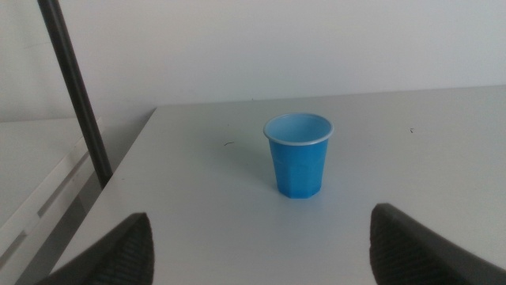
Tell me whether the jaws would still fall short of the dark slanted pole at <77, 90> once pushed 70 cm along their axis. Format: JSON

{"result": false}

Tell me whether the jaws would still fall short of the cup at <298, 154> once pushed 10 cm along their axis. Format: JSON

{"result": true}

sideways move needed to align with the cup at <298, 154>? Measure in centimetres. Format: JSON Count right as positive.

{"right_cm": 4.1}

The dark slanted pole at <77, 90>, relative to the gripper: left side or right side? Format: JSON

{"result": "left"}

